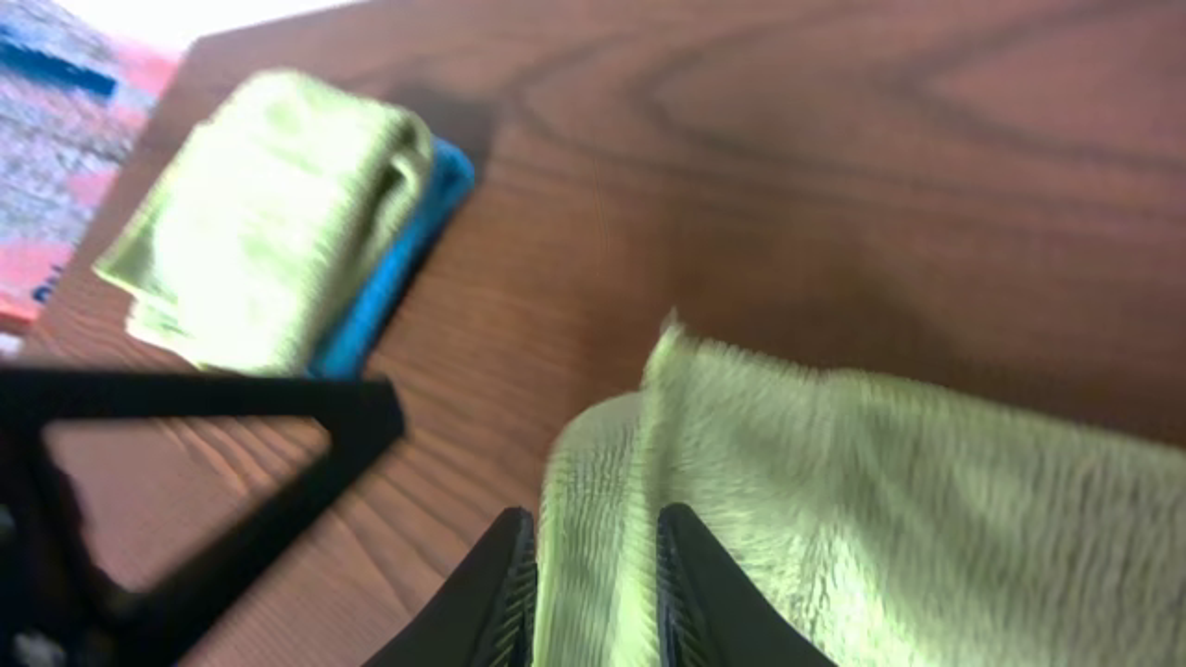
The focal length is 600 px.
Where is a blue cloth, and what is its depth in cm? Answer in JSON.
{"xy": [343, 349], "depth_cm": 29.7}
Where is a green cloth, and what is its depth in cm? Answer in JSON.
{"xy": [278, 206], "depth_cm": 27.8}
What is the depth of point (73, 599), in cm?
9.0
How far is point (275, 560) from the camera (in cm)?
10.7
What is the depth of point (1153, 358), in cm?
15.3
